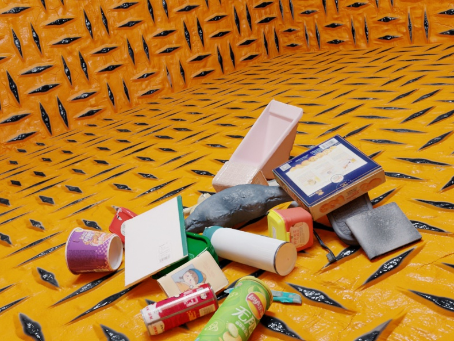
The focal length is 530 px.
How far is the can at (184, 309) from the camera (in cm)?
94.4
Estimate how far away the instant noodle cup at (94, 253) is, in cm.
120.5
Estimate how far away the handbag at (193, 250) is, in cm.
109.4
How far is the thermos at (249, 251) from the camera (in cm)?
108.7
